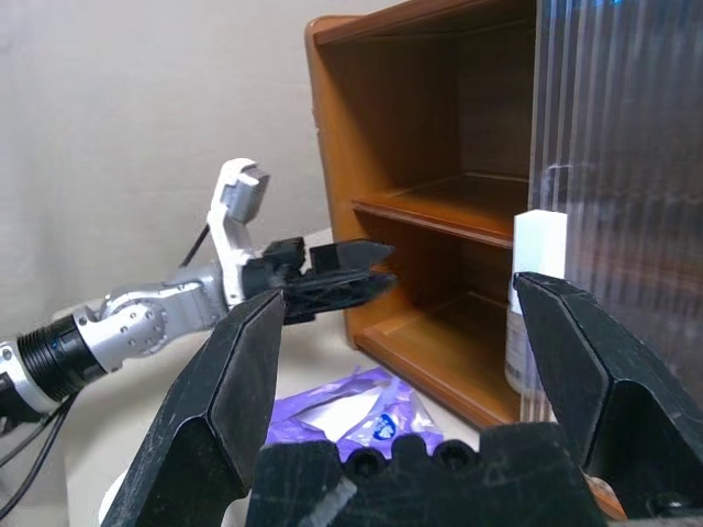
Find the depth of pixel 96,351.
approximately 29.6cm
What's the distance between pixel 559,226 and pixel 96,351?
approximately 30.5cm
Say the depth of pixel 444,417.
approximately 34.5cm
